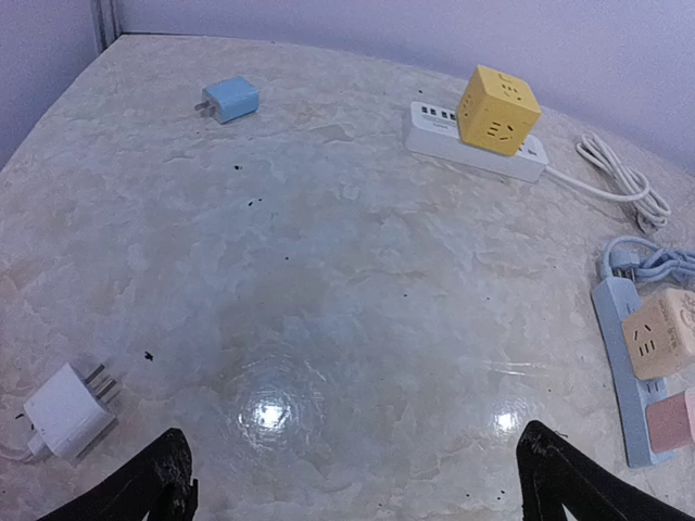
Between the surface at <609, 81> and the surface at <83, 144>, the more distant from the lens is the surface at <609, 81>.
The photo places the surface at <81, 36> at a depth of 38.6 cm.
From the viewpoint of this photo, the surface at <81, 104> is 33.0 cm away.
